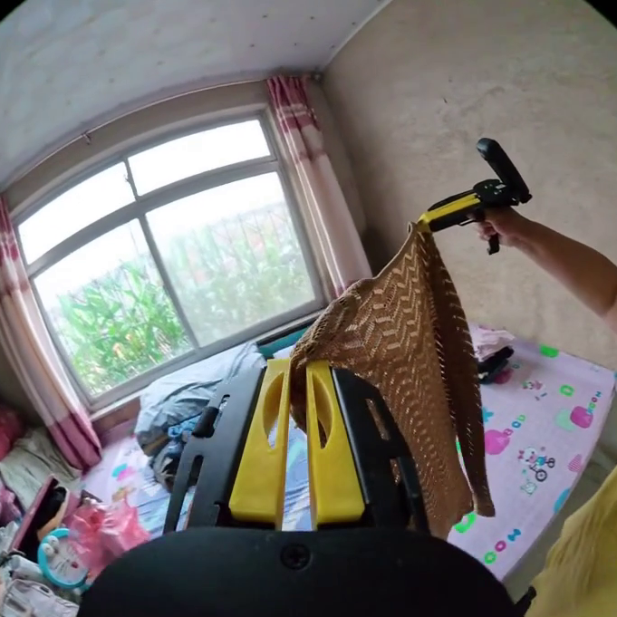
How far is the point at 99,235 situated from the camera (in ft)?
6.186

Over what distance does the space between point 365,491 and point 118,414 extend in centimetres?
281.7

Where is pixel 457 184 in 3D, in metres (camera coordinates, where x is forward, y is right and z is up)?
(1.595, 1.068, 0.954)

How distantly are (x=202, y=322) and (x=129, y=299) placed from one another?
2.508 ft

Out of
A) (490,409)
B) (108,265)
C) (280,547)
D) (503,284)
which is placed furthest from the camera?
(108,265)

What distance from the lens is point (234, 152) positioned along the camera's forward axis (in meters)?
2.300

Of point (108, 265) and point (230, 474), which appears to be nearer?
point (230, 474)

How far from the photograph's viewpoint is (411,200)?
205.9 cm

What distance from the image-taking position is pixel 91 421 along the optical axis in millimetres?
1804

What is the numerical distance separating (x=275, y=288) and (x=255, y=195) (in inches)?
38.54

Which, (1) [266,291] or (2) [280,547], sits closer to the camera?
(2) [280,547]

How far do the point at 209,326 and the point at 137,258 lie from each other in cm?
97.4

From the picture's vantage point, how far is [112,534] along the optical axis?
0.620 m

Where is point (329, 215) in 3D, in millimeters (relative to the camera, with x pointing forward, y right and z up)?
(2307, 189, 868)

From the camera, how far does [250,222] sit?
2.471 meters

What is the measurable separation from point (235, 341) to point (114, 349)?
1245 mm

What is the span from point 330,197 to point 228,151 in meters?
1.123

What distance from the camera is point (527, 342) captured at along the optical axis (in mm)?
1360

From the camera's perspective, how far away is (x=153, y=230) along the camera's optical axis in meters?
2.107

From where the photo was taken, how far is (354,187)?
2632mm

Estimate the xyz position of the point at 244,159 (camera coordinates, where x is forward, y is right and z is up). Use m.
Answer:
(2.346, -0.630, 1.534)

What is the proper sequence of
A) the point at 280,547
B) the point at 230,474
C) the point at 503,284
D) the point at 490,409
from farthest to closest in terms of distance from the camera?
the point at 503,284, the point at 490,409, the point at 230,474, the point at 280,547
